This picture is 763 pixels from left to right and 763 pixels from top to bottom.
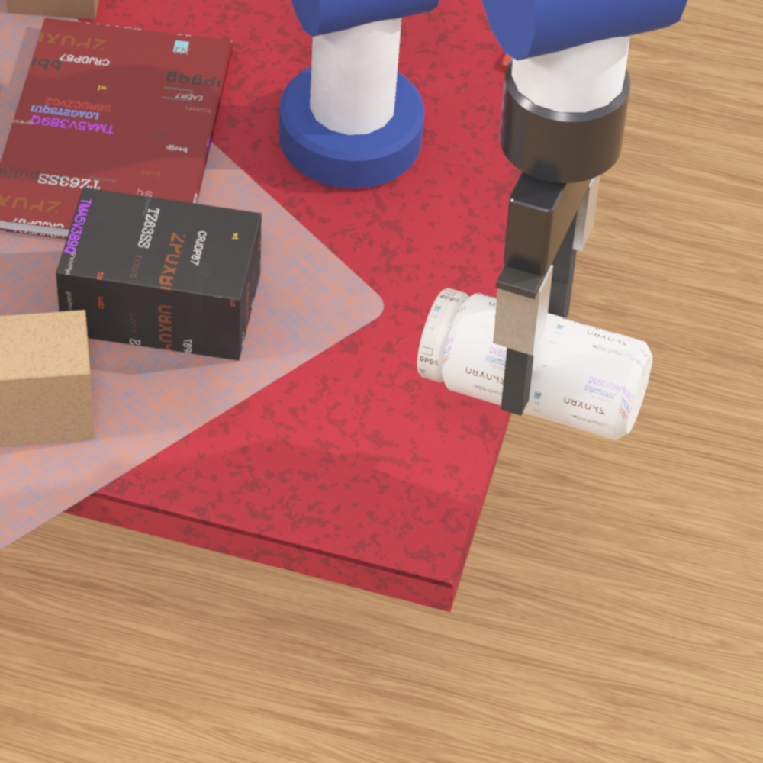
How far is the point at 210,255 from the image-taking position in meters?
1.506

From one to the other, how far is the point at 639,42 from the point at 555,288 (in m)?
1.325

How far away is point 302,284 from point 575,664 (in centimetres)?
68.9

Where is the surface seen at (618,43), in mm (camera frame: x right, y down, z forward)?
(119, -170, 1196)

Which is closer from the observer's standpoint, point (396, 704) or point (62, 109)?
point (62, 109)

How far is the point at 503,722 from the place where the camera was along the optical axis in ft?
6.892

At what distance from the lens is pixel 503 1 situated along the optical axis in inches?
46.55

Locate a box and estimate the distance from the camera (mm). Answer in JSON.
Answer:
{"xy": [162, 272], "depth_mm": 1495}

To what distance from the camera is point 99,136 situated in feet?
5.373

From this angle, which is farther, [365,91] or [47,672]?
[47,672]

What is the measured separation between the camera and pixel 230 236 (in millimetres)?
1518

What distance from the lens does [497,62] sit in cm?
172.3

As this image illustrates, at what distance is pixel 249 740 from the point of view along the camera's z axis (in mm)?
2076

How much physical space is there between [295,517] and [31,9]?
48.6 centimetres

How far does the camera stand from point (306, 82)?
164.9cm

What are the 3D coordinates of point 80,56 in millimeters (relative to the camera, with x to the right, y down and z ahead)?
(-214, -231, 1687)

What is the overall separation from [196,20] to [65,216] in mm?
223

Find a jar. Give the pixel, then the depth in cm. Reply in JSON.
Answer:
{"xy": [564, 365], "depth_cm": 137.0}

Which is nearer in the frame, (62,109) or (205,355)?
(205,355)
